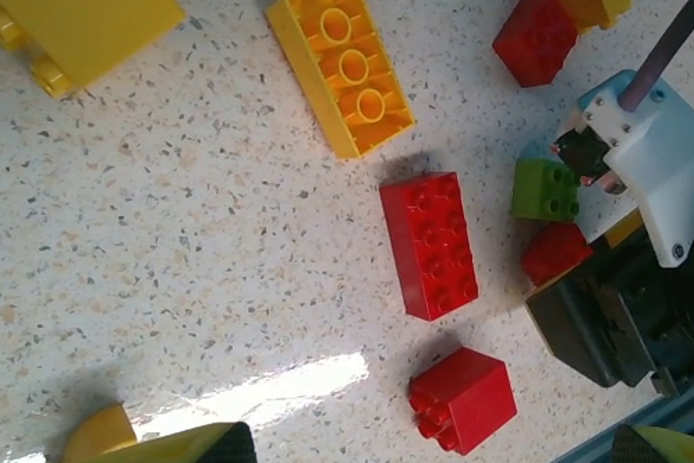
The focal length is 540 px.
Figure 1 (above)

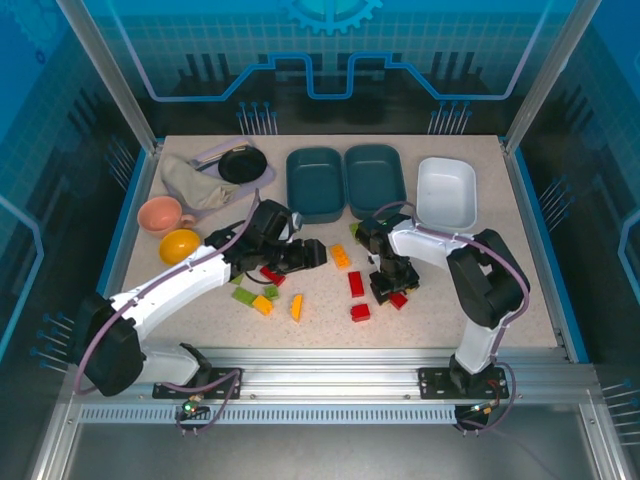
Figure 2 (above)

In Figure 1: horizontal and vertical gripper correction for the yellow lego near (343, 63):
left 3.6 cm and up 4.3 cm
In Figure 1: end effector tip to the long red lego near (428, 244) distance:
15.3 cm
